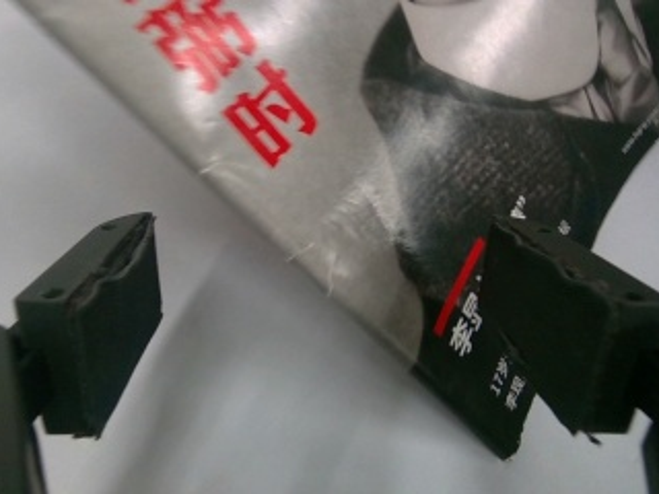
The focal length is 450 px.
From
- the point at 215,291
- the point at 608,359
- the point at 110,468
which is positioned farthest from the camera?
the point at 215,291

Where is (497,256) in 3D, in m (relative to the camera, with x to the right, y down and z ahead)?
(0.036, 0.002, 0.101)

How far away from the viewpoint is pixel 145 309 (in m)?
0.09

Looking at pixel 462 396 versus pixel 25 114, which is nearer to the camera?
pixel 462 396

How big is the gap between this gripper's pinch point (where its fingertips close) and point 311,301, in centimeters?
2.6

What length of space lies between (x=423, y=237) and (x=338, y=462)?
61 mm

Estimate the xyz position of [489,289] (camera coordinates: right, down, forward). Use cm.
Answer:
(3.6, 1.0, 10.5)

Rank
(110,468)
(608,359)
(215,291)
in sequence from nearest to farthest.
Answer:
(608,359)
(110,468)
(215,291)

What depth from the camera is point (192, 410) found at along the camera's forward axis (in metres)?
0.11

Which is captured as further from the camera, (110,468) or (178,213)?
(178,213)

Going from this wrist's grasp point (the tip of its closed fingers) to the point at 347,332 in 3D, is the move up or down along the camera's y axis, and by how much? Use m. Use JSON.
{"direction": "down", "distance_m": 0.023}

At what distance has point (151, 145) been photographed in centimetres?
14.5

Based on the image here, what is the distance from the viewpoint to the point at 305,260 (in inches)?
3.80

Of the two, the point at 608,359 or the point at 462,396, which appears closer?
the point at 608,359

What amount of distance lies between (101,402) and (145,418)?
1.70 inches

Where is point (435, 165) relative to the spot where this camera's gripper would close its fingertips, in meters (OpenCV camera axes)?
(0.027, -0.023, 0.006)

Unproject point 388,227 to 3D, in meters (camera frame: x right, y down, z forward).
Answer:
(0.014, -0.005, 0.107)

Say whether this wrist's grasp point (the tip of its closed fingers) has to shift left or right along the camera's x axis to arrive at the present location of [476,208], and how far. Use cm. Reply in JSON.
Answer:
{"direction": "right", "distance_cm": 3.9}

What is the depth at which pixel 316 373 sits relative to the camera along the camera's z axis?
0.12 meters

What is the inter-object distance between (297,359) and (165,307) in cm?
4.0

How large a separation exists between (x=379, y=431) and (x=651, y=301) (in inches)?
2.89

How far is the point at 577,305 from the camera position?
3.08 inches

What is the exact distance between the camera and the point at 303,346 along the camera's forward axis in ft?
0.41

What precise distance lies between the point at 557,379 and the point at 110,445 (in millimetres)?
100

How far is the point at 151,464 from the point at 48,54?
5.68 inches

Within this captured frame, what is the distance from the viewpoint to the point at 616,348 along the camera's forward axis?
2.86 inches

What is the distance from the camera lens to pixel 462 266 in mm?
117
